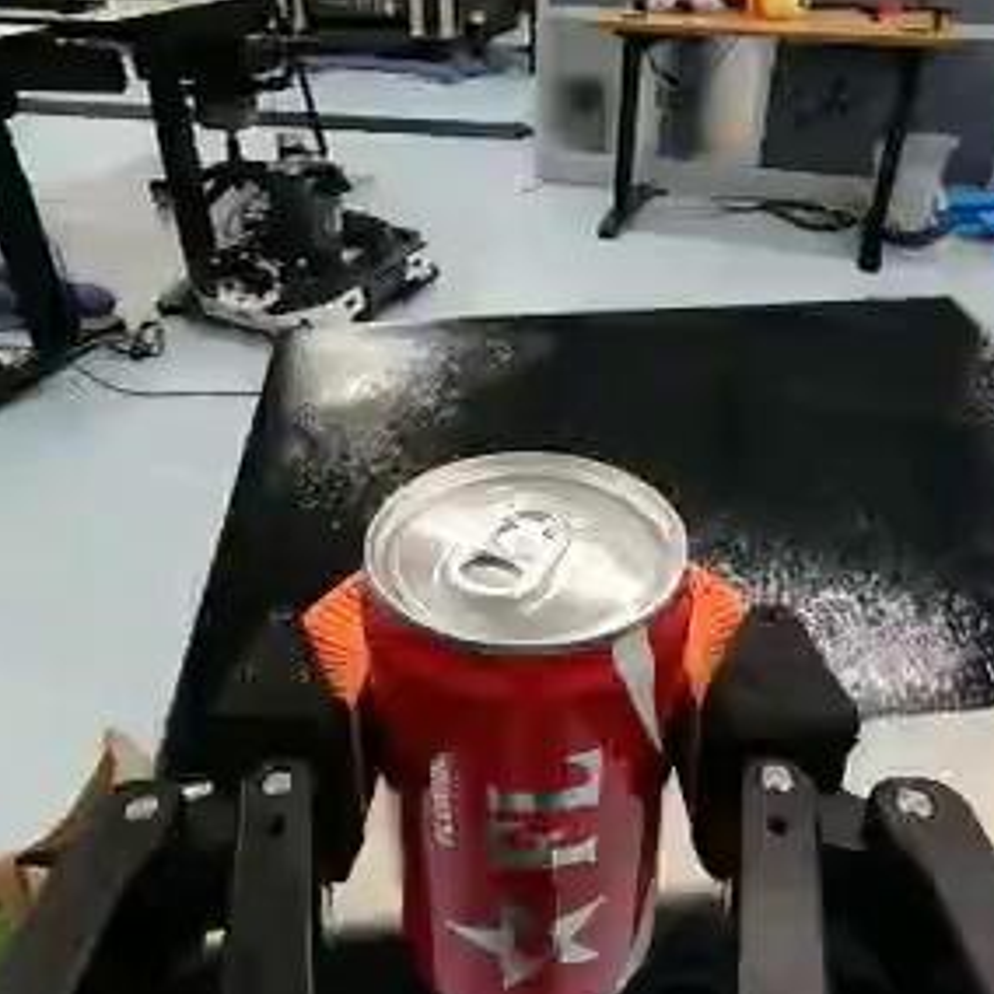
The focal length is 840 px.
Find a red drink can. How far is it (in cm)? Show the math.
Pixel: (523, 757)
Edges: (386, 740), (663, 740)
Size in pixels = 663 - 386 = 277 px
True size ≈ 4.7 cm
Depth = focal length * true size / size in pixels = 840 * 4.7 / 277 = 14.3 cm
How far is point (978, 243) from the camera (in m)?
2.933
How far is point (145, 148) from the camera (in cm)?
393.7
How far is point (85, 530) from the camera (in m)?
1.603
